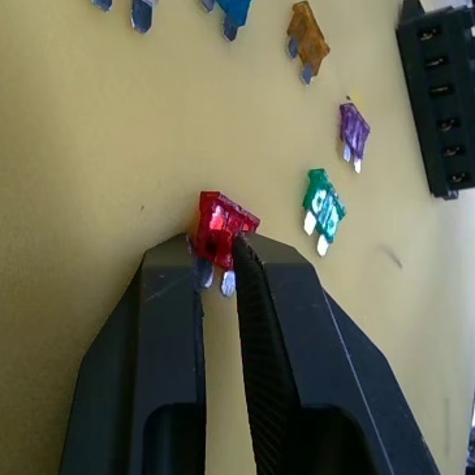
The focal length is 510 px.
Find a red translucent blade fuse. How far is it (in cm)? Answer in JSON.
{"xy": [353, 125], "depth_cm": 18.6}
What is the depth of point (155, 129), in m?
0.100
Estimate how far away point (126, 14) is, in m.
0.097
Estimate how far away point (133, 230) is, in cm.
9.2
